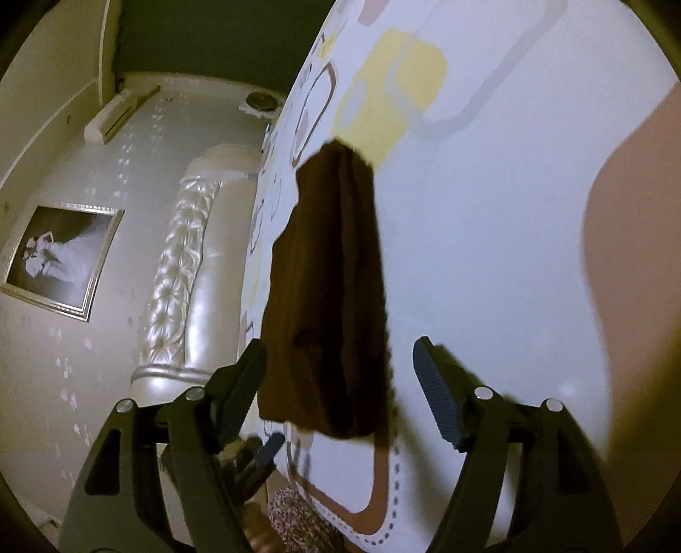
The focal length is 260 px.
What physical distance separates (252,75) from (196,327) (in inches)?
98.03

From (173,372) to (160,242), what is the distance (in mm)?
955

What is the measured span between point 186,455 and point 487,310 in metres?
0.112

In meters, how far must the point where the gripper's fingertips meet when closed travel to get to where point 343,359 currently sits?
0.022

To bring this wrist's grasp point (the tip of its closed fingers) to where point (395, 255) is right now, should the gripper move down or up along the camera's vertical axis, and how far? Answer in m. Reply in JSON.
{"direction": "up", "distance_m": 0.050}

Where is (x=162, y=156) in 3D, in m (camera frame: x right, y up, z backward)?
(-1.515, 1.034, -1.689)

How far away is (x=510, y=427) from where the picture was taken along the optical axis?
0.053m

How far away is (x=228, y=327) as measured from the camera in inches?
44.75

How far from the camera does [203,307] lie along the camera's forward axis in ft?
3.830

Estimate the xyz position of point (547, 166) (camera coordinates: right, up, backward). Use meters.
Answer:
(0.078, 0.042, -0.069)

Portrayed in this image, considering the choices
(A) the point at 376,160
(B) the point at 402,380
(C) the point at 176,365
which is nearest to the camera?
(B) the point at 402,380

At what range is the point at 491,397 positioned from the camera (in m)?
0.066

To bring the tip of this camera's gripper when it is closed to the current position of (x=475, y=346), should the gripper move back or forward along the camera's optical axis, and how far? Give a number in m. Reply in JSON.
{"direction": "back", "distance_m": 0.034}

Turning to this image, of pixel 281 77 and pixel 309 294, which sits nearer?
pixel 309 294

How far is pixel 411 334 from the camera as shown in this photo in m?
0.135

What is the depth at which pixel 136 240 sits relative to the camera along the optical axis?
4.624 feet

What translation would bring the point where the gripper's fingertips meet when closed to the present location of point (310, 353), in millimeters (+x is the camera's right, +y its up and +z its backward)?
(-18, -7, -17)

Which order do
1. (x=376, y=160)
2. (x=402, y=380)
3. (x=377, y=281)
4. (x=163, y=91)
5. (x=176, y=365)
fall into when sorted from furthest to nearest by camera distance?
(x=163, y=91) > (x=176, y=365) > (x=376, y=160) > (x=377, y=281) > (x=402, y=380)

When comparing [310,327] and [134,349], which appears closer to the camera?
[310,327]

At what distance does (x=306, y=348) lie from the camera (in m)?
0.149

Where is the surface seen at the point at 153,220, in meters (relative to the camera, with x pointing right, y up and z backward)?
(-1.343, 0.404, -1.504)

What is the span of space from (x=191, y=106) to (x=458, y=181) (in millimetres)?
3024

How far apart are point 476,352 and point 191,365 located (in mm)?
1253

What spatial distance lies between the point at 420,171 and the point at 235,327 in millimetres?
1171

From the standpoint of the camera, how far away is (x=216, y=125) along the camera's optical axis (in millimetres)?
1955

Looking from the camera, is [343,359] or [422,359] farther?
[343,359]

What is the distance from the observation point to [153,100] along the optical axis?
1855 millimetres
